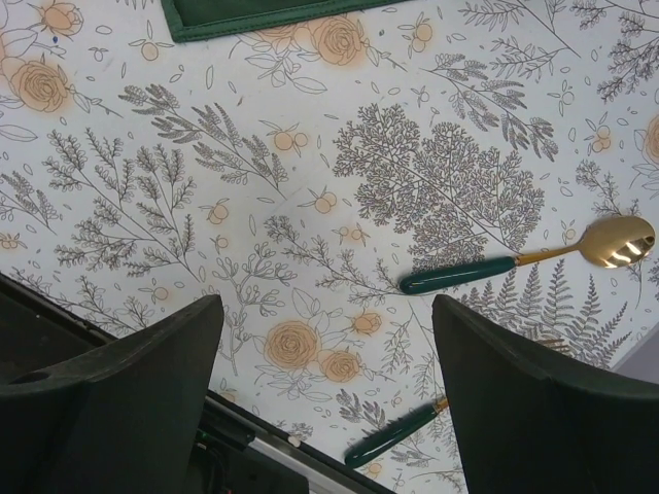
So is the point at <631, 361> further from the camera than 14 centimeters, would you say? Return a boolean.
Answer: True
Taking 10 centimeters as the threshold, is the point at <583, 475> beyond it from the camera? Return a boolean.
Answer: False
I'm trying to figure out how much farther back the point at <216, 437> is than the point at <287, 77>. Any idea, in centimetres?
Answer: Around 6.3 centimeters.
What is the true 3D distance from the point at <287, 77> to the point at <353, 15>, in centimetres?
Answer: Around 5.2 centimeters.
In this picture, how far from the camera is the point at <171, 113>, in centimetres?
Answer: Around 23.9 centimeters.
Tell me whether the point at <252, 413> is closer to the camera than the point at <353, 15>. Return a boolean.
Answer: False
